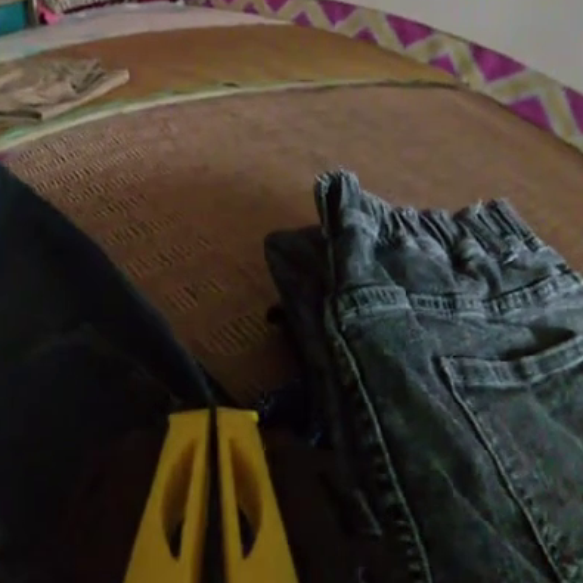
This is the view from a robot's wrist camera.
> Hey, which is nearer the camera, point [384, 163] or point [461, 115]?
Point [384, 163].
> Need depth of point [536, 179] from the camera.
1092 mm.
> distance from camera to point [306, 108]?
1063 mm.
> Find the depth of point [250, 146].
830 mm.
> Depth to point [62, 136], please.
799 mm.
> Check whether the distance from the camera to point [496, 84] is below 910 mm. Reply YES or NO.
NO.
